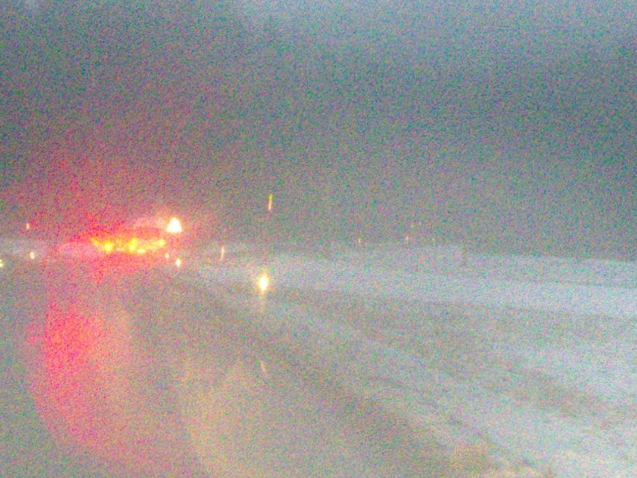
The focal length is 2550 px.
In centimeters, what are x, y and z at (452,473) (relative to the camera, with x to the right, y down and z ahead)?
(86, 150, 1646)

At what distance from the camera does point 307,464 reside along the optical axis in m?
17.2

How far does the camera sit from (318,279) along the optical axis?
48.5 metres

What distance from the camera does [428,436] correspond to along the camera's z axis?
63.2 feet

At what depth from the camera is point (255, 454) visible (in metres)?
17.3

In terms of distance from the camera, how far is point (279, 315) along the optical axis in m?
48.3

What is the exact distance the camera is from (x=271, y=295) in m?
48.4

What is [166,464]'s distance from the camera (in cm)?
1676

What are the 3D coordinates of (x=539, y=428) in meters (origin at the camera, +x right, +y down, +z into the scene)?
(1.91, 1.63, 22.26)

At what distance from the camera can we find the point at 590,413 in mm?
25348

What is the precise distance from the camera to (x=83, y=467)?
54.8 feet
